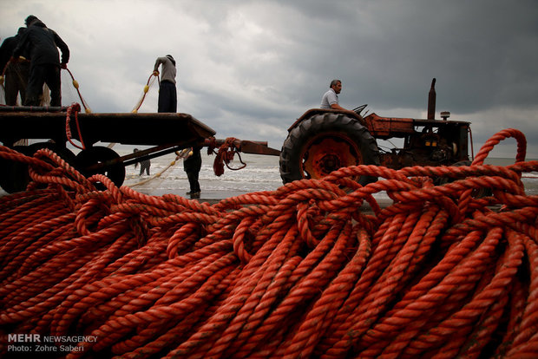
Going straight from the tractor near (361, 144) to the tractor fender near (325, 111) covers 2.7 feet.
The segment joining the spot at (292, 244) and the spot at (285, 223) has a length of 0.4 feet.
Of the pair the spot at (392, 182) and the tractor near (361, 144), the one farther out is the tractor near (361, 144).
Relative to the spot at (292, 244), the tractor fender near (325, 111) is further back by 10.3 feet.
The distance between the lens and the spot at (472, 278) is 5.1 feet.
